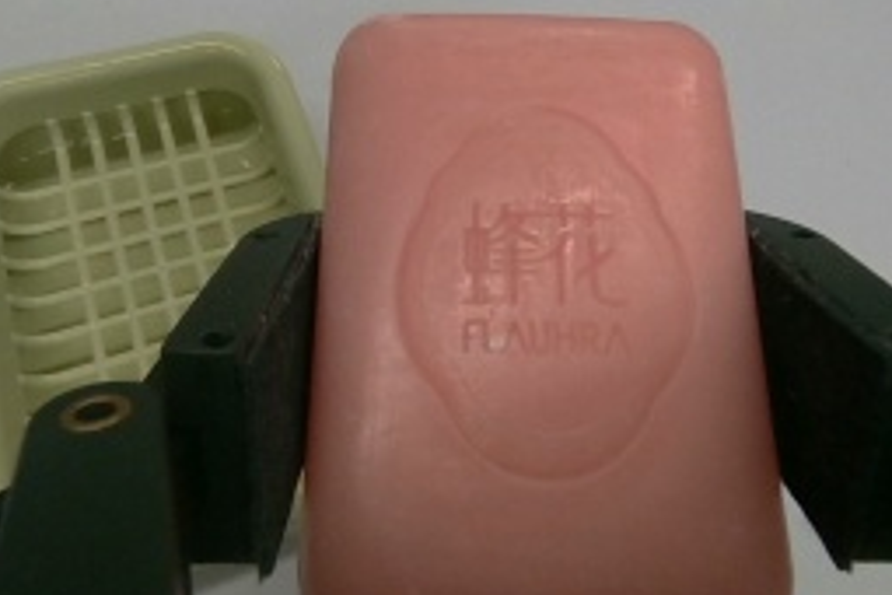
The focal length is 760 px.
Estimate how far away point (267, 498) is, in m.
0.07
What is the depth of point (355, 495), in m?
0.07
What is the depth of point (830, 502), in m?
0.08
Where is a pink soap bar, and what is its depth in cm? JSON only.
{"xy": [543, 470], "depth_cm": 7.6}
